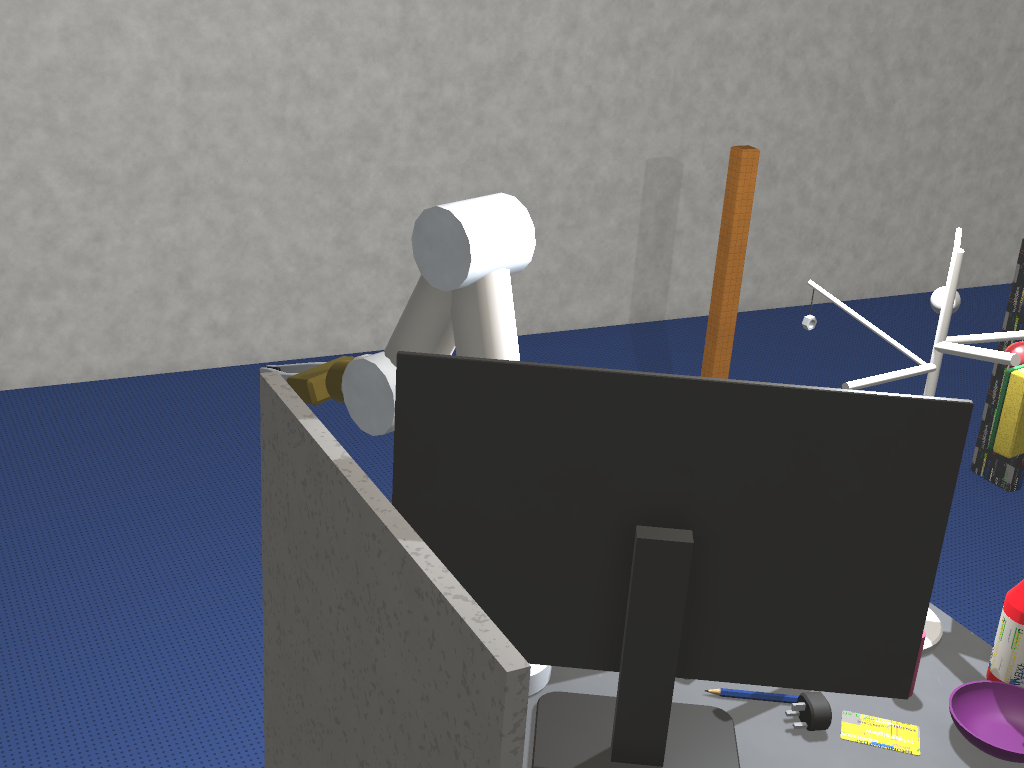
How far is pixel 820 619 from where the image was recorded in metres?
1.312

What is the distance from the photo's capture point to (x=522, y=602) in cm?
132.9

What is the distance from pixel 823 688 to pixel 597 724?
0.249 meters

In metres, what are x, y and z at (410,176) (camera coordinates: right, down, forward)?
(-0.324, -0.662, 4.144)

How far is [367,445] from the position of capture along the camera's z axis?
3667mm

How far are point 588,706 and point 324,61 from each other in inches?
112.01

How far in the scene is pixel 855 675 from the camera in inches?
52.55

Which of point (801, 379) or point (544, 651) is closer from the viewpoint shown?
point (544, 651)

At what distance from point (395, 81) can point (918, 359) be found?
9.064 ft

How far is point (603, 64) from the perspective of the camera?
14.056ft

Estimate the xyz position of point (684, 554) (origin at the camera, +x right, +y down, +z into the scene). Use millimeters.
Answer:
(168, 166, 1264)

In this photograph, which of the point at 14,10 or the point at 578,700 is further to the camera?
the point at 14,10

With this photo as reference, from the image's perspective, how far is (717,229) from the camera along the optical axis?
474.0cm

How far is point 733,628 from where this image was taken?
1323mm

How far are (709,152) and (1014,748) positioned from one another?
338.8 centimetres

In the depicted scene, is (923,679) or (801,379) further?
(801,379)

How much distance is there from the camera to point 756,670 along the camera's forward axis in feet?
4.399
